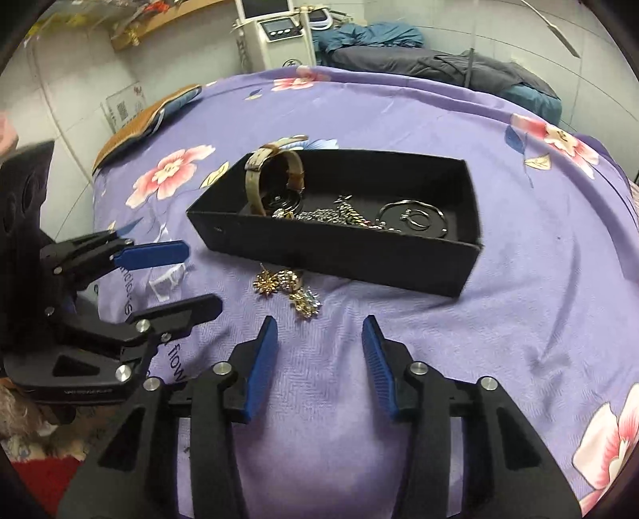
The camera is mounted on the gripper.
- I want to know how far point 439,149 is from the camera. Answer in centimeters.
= 23.7
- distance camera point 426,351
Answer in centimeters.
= 10.8
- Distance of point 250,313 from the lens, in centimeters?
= 15.0
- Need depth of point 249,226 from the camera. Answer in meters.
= 0.148
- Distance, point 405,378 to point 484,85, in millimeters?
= 886
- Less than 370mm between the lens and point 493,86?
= no
